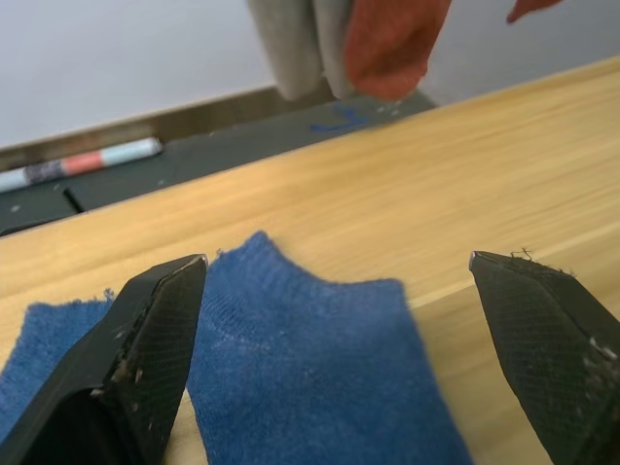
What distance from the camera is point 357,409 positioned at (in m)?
0.13

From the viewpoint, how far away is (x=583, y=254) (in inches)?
6.55

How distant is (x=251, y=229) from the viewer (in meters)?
0.18

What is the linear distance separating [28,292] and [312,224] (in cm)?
12.9

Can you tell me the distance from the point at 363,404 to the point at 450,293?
0.06 meters

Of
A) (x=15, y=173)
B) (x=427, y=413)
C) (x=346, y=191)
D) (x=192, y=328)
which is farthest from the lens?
(x=15, y=173)

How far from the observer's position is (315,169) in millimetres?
202

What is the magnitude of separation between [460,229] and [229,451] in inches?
5.15

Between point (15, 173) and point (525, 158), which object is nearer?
point (525, 158)

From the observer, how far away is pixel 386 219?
0.18 meters

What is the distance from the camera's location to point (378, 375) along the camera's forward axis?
0.458 feet

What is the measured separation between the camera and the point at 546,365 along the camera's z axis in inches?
2.82

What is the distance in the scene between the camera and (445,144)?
0.20 m

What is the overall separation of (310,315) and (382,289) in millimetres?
32

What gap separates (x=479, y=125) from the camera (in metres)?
0.21

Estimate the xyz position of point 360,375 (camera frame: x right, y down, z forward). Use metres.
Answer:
(0.018, 0.053, 0.140)

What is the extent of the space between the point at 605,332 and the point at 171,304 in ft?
0.26

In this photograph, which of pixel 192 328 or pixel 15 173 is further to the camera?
pixel 15 173

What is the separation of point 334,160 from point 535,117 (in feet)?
0.38

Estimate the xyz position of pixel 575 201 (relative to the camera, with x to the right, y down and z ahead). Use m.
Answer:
(0.126, -0.015, 0.180)

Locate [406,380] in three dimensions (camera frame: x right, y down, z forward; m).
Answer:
(0.035, 0.054, 0.138)

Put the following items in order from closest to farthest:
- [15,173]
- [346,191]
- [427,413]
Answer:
[427,413]
[346,191]
[15,173]
